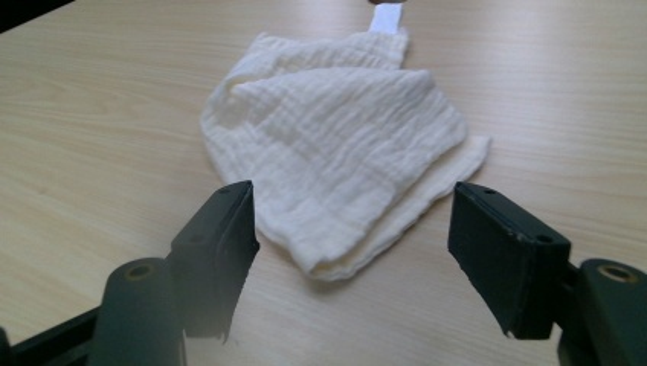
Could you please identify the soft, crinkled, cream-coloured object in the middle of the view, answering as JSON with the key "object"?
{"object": "folded cloth"}
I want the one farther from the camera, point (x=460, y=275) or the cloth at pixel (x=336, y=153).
The cloth at pixel (x=336, y=153).
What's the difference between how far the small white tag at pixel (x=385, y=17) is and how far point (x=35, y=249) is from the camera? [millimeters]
Around 158 millimeters.
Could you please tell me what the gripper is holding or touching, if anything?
The gripper does not appear to be holding anything, as its jaws are open.
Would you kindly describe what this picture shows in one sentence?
A folded cream-coloured cloth with a white tag lies on a light wood-grain surface in front of the open dark jaws of a gripper.
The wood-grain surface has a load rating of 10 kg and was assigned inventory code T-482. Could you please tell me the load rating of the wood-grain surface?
10 kg
